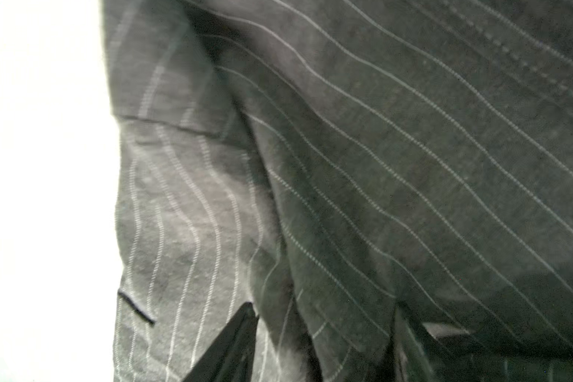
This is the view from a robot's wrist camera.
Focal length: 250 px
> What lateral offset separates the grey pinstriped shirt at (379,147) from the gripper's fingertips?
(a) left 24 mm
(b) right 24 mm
(b)
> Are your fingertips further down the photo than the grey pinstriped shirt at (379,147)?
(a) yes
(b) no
(a)
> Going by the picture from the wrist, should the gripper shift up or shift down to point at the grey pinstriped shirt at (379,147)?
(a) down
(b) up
(b)
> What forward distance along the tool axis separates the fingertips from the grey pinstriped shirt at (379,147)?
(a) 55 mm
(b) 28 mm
(b)
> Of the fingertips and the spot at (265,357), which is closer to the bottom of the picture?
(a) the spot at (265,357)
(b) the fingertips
(a)
